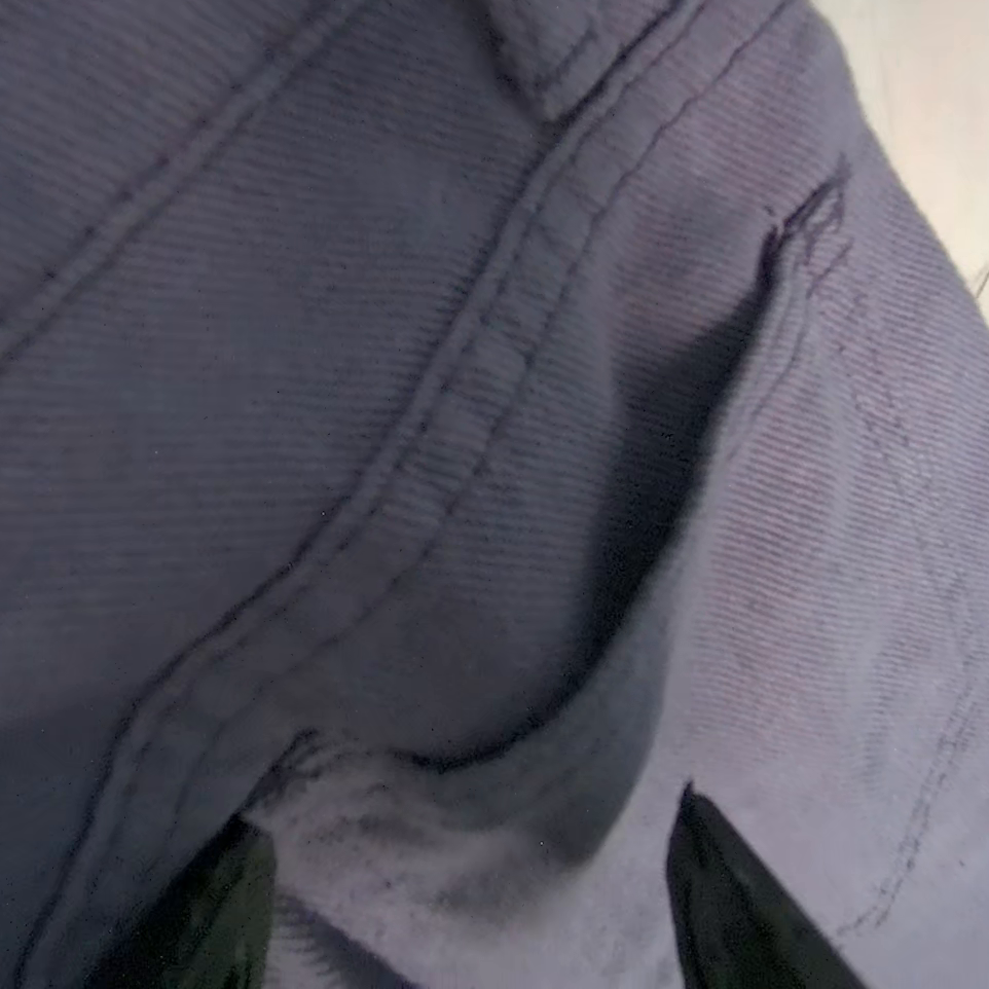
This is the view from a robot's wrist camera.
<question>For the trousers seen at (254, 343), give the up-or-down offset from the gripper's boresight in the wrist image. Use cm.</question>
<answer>5.8 centimetres up</answer>
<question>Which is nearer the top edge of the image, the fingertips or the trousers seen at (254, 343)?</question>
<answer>the trousers seen at (254, 343)</answer>
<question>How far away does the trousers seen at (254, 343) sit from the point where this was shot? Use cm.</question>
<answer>7.8 centimetres</answer>
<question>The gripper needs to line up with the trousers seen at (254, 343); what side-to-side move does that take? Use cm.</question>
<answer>2.6 centimetres left</answer>
